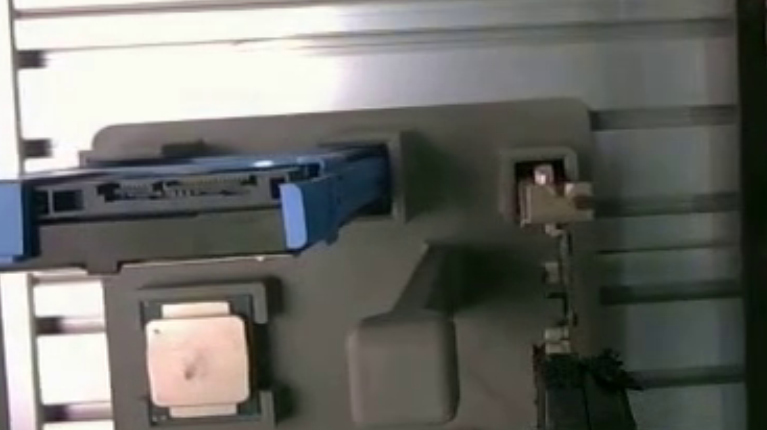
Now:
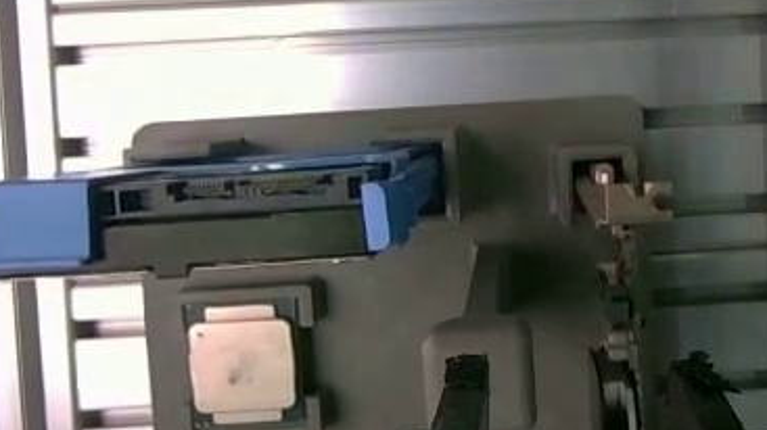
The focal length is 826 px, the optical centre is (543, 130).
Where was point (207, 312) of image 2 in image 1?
[164, 308]
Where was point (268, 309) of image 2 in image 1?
[223, 306]
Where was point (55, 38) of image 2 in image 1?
[18, 42]
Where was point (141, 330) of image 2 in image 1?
[101, 327]
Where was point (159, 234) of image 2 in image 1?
[92, 233]
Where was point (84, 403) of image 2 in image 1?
[47, 398]
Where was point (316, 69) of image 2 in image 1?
[272, 73]
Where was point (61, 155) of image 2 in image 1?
[24, 156]
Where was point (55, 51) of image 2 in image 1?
[18, 54]
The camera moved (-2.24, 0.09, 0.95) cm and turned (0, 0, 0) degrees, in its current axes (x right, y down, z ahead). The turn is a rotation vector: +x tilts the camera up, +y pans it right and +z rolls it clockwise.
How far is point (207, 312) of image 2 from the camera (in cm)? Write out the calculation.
Same point in image 1: (164, 308)
Lens distortion: small
Corrected for the turn = (164, 308) rotated by (0, 0, 0) degrees = (164, 308)
Parallax in x = 164 - 207 = -43 px
Pixels from centre = 164 - 543 = -379 px
Depth = (focal length * move right - pixels from centre * move ahead) / parallax = (826 * (-2.24) - (-379) * 0.95) / (-43) = (-1850.24 - (-360.05)) / (-43) = -1490.19 / (-43) = 34.7 cm
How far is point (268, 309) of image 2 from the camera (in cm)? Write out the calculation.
Same point in image 1: (223, 306)
Lens distortion: small
Corrected for the turn = (223, 306) rotated by (0, 0, 0) degrees = (223, 306)
Parallax in x = 223 - 268 = -45 px
Pixels from centre = 223 - 543 = -320 px
Depth = (focal length * move right - pixels from centre * move ahead) / parallax = (826 * (-2.24) - (-320) * 0.95) / (-45) = (-1850.24 - (-304)) / (-45) = -1546.24 / (-45) = 34.4 cm
